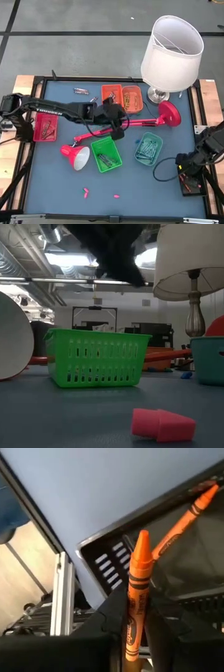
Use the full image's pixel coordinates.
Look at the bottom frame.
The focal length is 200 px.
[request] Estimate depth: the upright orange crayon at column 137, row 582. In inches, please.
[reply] ~3.1 in
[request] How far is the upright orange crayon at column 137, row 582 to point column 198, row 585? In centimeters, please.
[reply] ~14.6 cm
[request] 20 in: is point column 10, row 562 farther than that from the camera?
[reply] Yes
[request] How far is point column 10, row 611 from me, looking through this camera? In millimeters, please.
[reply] ~1678 mm
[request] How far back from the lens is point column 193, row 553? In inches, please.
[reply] ~7.3 in
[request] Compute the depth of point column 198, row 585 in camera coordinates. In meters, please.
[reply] ~0.201 m
